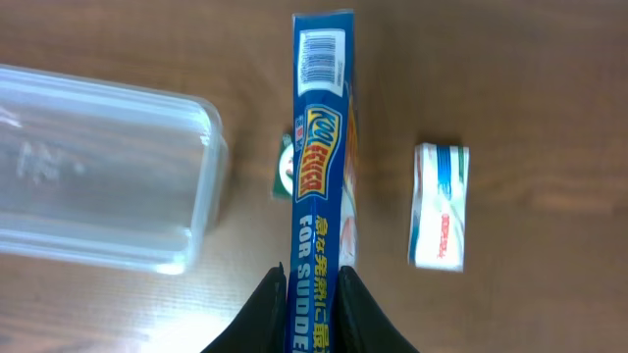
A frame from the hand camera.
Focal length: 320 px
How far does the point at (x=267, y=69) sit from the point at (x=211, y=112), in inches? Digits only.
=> 3.1
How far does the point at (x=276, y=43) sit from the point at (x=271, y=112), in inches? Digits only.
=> 3.1
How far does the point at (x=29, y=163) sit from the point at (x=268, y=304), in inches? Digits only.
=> 15.2
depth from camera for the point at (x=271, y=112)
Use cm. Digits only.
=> 34.8
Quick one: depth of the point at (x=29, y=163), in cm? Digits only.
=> 32.8
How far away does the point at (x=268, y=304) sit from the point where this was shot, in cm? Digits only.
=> 6.9
